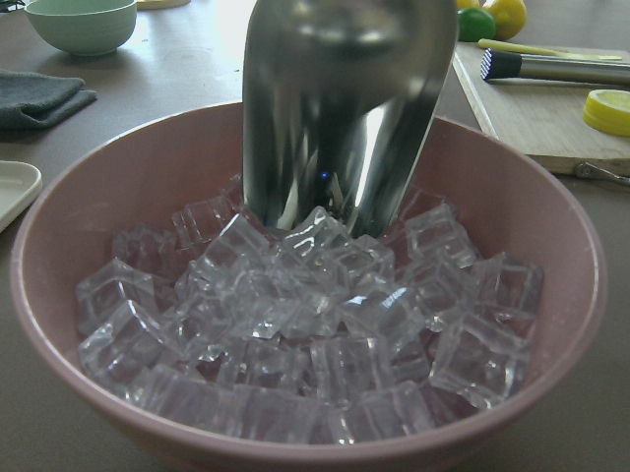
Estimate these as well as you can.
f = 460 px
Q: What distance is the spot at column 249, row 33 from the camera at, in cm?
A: About 20.2cm.
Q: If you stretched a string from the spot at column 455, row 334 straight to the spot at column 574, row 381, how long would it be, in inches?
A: About 4.4in.
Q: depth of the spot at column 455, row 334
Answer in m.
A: I'd estimate 0.155m.
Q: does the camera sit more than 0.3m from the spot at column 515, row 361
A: no
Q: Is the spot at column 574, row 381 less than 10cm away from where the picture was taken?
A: no
